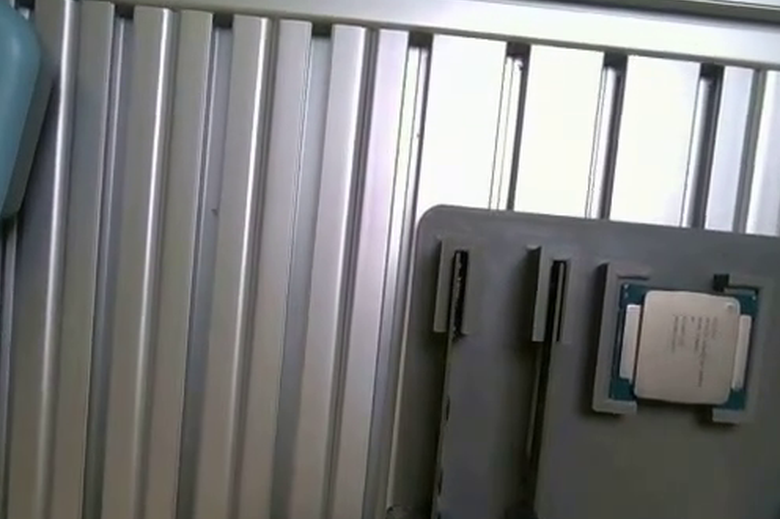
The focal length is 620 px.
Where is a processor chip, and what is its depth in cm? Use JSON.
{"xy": [689, 329], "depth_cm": 23.4}
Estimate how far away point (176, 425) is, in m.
0.258
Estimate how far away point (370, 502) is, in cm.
26.0
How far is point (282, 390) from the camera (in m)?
0.258
